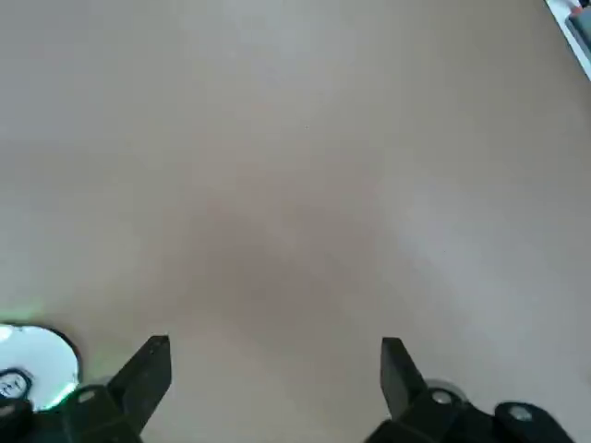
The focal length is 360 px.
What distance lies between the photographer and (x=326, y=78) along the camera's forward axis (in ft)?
1.69

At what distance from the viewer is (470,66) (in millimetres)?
504

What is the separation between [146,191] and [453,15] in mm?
520

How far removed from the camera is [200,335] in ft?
2.11

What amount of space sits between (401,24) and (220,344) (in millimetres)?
591

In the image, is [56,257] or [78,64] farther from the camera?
[56,257]

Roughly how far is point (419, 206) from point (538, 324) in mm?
304

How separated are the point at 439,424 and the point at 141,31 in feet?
1.94

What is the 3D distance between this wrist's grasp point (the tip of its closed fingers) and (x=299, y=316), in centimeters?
48.1

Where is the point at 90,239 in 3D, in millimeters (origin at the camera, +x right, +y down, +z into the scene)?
(-347, 22, 599)

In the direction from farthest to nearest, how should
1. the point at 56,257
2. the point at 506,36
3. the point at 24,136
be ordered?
1. the point at 56,257
2. the point at 24,136
3. the point at 506,36

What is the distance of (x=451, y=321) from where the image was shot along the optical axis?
0.62 meters

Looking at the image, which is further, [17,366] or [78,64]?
[17,366]

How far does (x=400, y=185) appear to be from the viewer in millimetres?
555

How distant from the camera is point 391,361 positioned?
0.12 meters

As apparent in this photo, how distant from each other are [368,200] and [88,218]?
45.9 centimetres

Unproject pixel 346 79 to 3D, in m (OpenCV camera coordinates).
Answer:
(0.072, -0.212, 0.515)

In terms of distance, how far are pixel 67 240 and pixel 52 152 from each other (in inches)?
5.75

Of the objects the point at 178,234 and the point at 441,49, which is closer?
the point at 441,49

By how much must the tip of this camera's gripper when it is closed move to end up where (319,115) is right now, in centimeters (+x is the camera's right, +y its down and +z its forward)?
(4.2, -21.5, 37.4)

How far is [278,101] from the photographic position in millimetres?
527

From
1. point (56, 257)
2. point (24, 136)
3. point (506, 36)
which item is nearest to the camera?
point (506, 36)

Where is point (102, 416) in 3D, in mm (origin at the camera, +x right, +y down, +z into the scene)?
(-48, 47, 87)

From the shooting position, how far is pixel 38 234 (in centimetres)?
59.9

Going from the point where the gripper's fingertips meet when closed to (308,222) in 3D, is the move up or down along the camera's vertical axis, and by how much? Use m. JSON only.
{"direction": "up", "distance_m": 0.057}

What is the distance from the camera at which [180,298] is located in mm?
624

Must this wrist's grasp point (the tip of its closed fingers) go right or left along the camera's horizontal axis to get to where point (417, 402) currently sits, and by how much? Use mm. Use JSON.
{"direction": "right", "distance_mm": 40}
